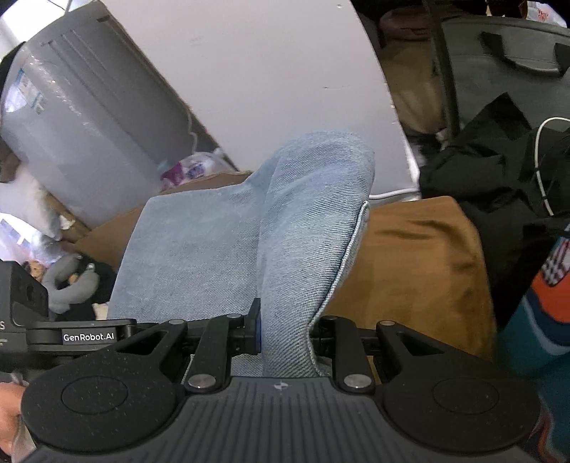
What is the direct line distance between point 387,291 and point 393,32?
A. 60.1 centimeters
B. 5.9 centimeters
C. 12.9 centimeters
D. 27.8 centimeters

A

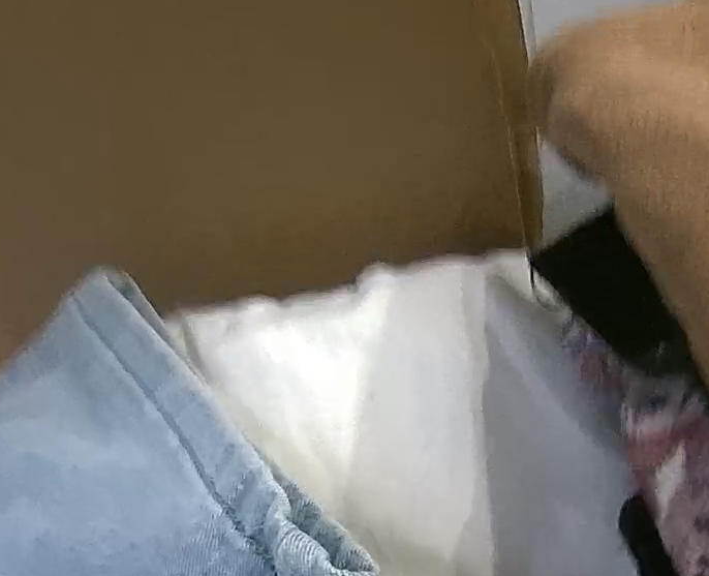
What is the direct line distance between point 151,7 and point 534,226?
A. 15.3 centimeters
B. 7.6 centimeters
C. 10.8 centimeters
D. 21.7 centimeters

A

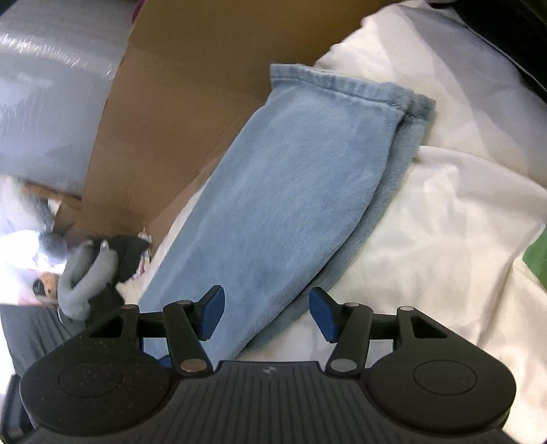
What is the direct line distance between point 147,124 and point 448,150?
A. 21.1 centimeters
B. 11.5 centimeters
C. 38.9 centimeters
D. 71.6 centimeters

C

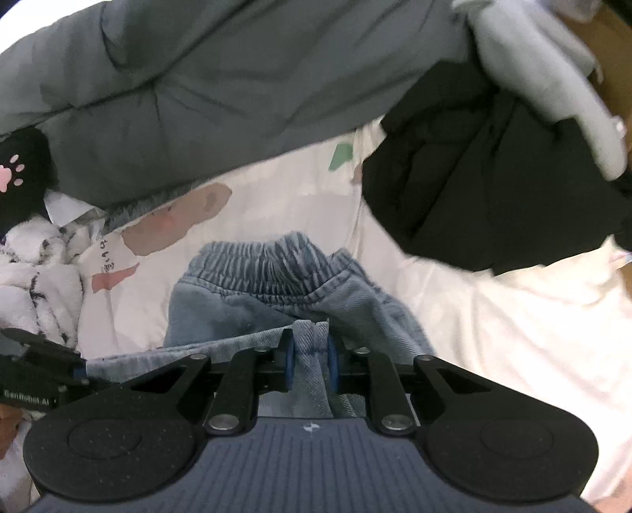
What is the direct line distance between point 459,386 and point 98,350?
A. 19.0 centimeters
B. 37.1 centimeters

B

